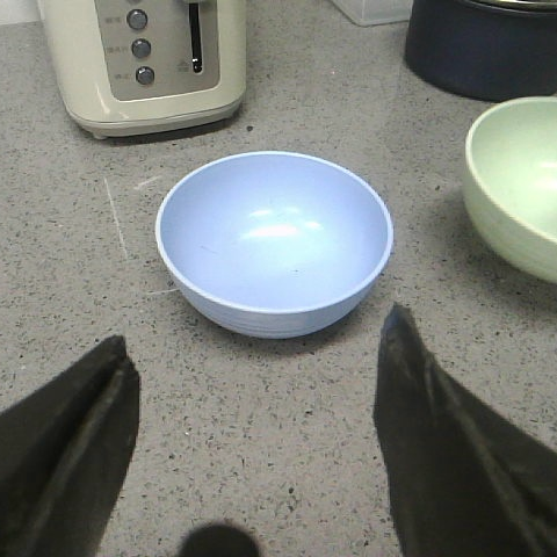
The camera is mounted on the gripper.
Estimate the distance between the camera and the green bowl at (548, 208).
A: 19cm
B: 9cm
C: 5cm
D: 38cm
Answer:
D
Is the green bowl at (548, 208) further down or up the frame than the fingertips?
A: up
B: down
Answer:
A
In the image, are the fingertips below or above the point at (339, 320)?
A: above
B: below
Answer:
B
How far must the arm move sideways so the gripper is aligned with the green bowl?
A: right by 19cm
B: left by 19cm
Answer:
A
